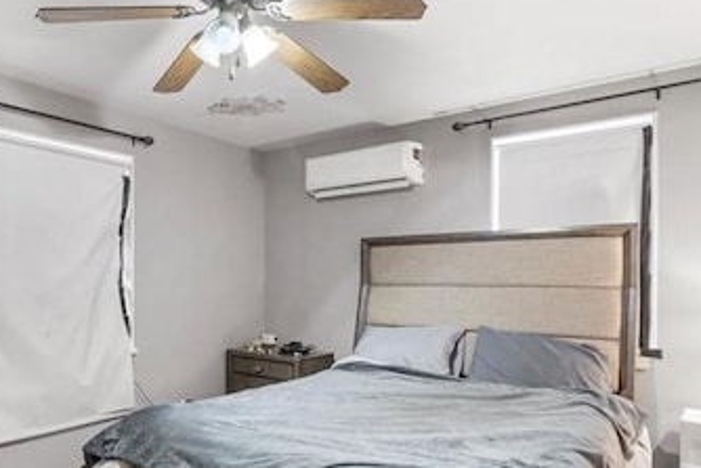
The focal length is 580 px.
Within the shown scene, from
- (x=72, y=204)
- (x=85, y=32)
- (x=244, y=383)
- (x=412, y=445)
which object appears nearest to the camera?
(x=412, y=445)

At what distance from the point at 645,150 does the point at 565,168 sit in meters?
0.41

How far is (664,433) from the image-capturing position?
343 cm

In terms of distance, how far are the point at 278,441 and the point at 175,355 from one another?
229cm

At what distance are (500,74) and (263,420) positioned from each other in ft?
7.70

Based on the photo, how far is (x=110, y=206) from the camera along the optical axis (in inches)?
140

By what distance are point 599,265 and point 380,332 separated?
1300 mm

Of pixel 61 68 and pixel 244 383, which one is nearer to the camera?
pixel 61 68

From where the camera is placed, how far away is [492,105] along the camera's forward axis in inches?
161

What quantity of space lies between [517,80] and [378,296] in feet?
5.43

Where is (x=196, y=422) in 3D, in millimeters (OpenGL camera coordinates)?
(-600, -734, -2113)

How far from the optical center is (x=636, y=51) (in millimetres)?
3309

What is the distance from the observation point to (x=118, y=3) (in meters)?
2.33

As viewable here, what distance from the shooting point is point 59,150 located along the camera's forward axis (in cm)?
330

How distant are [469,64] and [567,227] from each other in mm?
1176

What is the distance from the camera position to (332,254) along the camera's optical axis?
4619mm

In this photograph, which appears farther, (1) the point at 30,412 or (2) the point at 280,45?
(1) the point at 30,412

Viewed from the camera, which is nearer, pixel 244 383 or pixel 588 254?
pixel 588 254

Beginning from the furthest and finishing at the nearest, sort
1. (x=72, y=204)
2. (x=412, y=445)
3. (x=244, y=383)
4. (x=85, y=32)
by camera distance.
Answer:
(x=244, y=383) > (x=72, y=204) > (x=85, y=32) > (x=412, y=445)

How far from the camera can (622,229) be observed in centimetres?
360

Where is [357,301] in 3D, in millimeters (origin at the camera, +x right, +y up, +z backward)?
(25, -521, -4446)

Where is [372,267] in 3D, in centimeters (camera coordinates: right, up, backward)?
(13, -26, -439)

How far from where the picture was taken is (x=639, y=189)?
12.0ft
